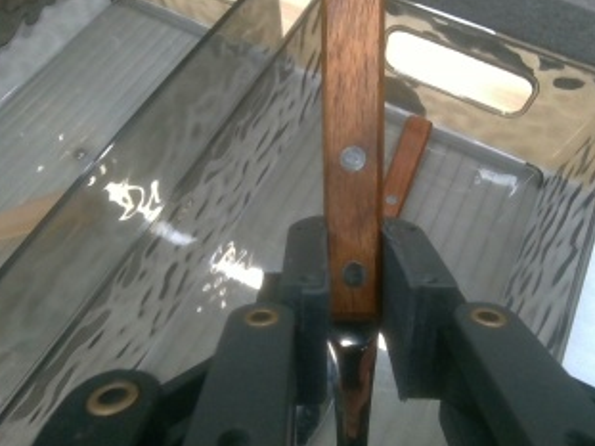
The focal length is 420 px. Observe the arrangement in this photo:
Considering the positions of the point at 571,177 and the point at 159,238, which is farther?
the point at 571,177

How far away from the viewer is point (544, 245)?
0.191 m

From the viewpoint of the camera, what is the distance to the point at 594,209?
0.156 metres

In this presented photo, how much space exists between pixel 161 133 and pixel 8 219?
118mm

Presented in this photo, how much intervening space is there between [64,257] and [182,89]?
0.092 metres

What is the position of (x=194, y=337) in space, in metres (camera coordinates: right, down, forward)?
(-0.053, 0.059, 0.216)

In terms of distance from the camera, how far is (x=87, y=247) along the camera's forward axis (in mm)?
189

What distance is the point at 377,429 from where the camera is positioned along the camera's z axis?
0.195 meters

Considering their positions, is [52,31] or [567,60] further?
[52,31]

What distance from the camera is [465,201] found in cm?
23.9

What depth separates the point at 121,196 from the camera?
194mm

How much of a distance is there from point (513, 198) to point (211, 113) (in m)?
0.180

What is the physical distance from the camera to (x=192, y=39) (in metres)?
0.300

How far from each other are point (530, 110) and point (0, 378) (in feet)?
0.915

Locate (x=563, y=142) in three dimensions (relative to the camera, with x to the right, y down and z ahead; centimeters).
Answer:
(14.3, -4.3, 21.6)

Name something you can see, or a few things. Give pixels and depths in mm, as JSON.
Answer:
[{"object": "wooden-handled knife", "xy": [352, 165], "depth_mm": 86}]

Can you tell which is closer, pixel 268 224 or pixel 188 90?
pixel 188 90

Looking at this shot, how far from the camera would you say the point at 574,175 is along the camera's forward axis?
0.636ft
